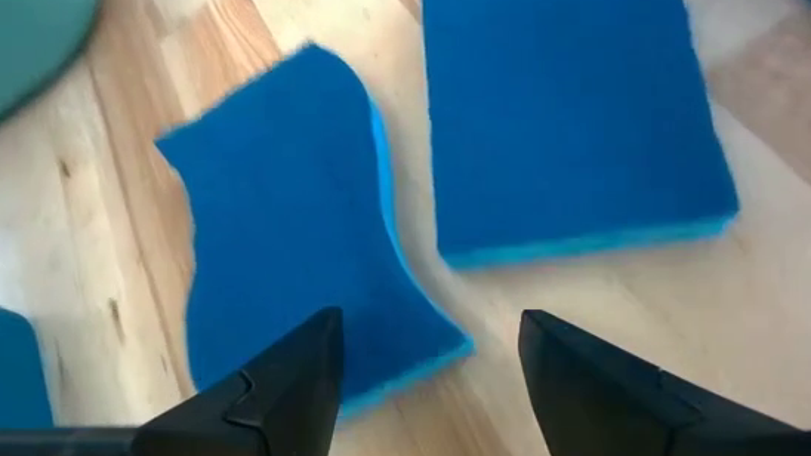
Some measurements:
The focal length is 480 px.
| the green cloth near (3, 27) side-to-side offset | Left by 165 mm |
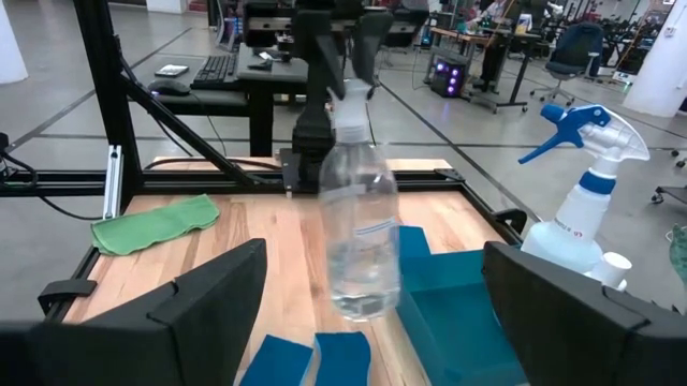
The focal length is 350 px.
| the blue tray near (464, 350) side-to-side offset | Right by 151 mm |
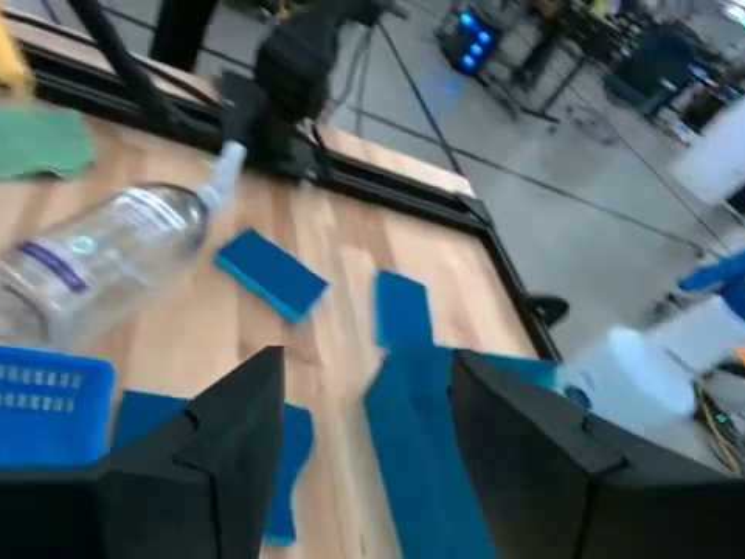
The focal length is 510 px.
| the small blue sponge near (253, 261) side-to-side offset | Left by 80 mm |
